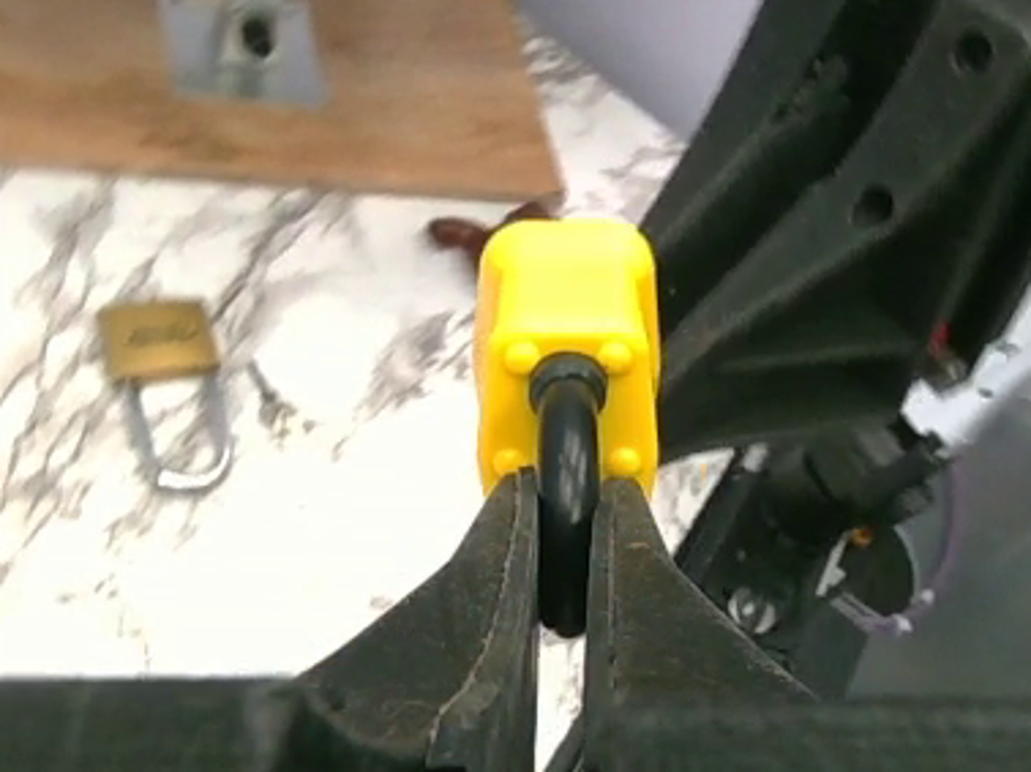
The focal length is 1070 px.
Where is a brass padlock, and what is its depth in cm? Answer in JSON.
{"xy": [156, 339], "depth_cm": 58.6}
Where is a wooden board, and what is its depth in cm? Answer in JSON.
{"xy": [4, 20], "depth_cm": 65.4}
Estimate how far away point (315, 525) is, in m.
0.583
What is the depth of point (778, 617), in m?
0.675
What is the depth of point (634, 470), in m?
0.157
